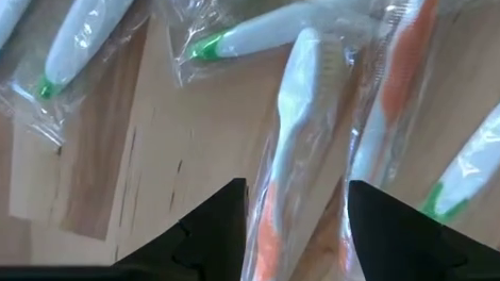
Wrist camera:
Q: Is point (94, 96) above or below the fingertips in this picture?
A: above
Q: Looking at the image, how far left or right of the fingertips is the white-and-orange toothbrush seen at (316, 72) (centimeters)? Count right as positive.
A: 0.7
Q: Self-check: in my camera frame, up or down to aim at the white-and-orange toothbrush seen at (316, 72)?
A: up
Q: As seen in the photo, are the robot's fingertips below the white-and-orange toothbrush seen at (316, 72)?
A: yes
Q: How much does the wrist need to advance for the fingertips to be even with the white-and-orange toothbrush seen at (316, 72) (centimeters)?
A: 1.8
